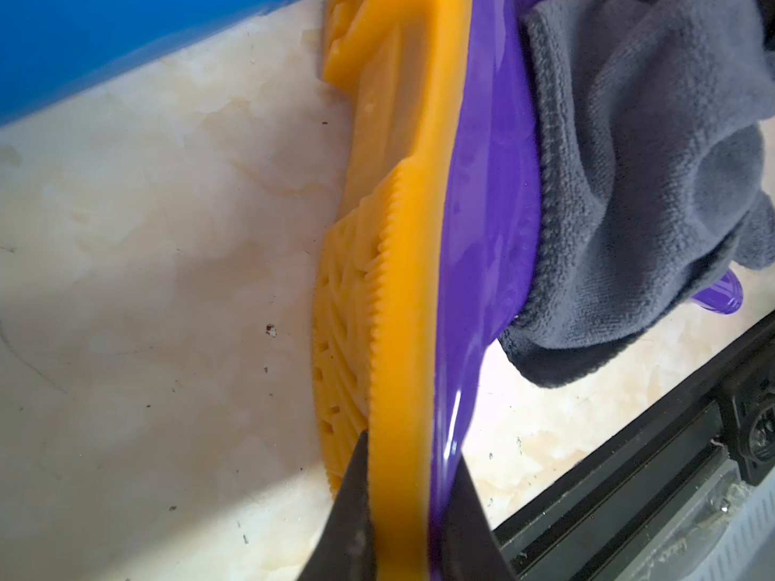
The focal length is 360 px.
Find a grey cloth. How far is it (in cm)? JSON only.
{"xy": [655, 85], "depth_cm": 12.1}
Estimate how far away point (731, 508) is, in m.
0.246
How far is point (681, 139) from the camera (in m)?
0.116
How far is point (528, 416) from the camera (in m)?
0.182
